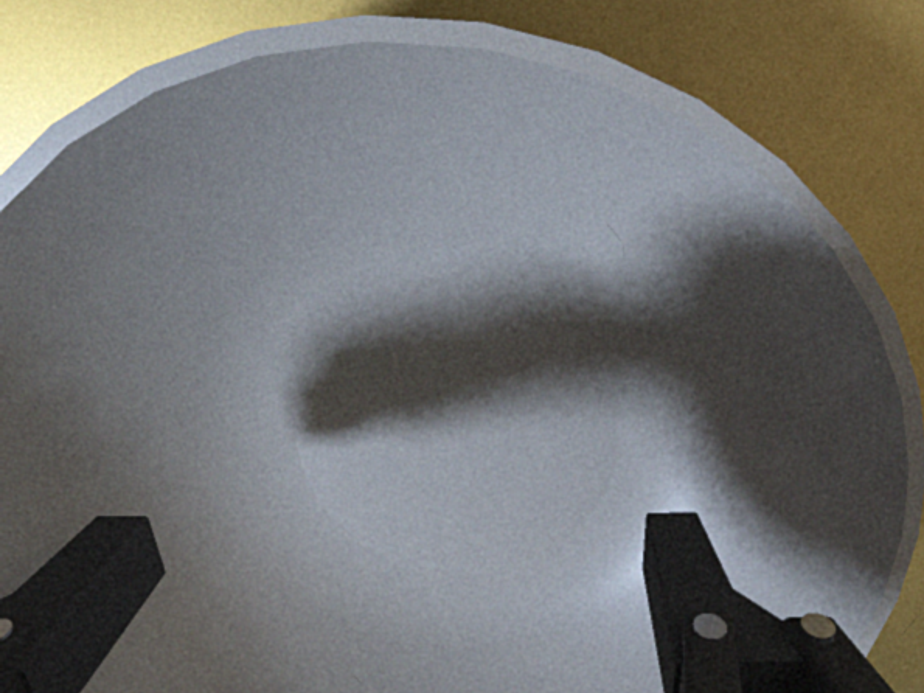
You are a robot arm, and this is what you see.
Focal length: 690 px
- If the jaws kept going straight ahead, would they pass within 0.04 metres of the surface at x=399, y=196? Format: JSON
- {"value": false}
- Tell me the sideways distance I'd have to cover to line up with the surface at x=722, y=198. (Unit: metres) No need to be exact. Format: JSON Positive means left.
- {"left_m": -0.05}
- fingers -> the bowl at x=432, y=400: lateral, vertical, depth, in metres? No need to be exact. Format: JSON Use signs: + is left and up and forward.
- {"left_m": 0.00, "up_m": 0.01, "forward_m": 0.04}
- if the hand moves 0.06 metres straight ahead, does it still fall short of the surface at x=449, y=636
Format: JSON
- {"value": false}
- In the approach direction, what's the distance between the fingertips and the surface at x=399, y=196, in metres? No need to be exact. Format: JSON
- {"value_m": 0.03}
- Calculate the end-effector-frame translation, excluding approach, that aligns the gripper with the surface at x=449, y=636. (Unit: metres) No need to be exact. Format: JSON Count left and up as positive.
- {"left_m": 0.00, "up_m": -0.05}
